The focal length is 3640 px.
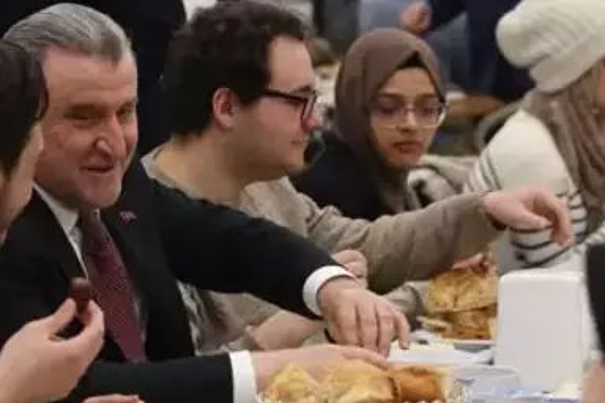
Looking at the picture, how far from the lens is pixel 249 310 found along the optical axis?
285 inches

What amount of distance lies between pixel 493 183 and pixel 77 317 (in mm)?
4378

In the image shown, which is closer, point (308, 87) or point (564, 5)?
point (308, 87)

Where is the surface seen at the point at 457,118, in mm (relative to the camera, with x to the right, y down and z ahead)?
(579, -309, 13632)

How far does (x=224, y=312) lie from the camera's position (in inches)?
281

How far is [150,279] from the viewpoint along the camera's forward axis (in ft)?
20.5

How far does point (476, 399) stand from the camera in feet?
19.4

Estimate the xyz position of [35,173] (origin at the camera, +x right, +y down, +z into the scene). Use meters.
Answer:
(-0.42, -0.04, 5.77)

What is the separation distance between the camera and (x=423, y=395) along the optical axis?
5412 millimetres

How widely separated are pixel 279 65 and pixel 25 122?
7.29ft

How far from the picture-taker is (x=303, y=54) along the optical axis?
7.43 metres

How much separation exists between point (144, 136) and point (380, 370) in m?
2.84

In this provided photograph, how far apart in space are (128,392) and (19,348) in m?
0.68

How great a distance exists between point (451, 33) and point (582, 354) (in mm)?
9431

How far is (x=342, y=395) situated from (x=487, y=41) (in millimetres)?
9416

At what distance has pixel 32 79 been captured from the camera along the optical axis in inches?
204

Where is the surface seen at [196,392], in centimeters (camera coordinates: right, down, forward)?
(-16, 29, 550)

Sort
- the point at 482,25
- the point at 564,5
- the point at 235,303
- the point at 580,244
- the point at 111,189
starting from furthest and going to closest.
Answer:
the point at 482,25 → the point at 564,5 → the point at 580,244 → the point at 235,303 → the point at 111,189

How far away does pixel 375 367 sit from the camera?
546 centimetres

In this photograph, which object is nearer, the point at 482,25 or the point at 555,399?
the point at 555,399

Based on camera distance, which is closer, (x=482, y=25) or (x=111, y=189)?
(x=111, y=189)

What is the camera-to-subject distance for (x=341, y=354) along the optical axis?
5579 millimetres

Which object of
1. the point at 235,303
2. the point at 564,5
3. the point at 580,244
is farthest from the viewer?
the point at 564,5
